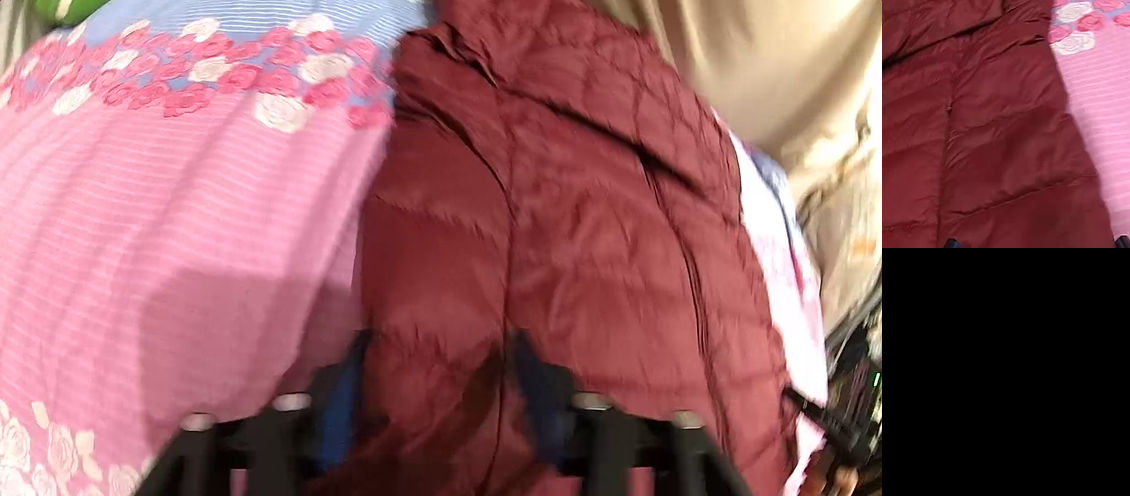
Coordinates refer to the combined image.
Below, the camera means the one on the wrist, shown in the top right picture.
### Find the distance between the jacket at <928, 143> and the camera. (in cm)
17.4 centimeters.

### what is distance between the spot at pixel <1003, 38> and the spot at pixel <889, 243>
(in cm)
17.6 centimeters.

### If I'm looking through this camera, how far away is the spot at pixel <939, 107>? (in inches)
7.6 inches.

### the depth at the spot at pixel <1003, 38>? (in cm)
22.3 centimeters.

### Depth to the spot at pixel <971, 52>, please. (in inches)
9.0 inches.

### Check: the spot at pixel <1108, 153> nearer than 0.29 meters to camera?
Yes.

